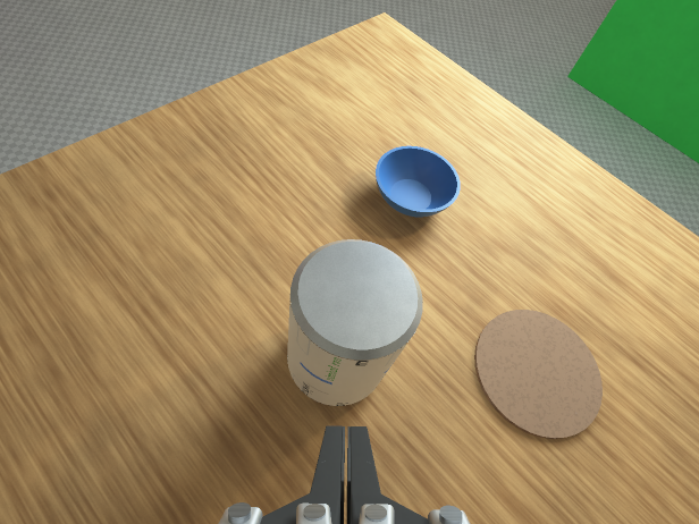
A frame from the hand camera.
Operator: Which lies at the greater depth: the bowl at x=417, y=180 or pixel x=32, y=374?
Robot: the bowl at x=417, y=180
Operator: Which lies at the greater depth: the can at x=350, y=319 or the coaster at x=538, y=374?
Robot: the coaster
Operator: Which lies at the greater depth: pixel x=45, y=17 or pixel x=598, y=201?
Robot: pixel x=45, y=17
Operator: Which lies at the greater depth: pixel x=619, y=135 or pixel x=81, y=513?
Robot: pixel x=619, y=135
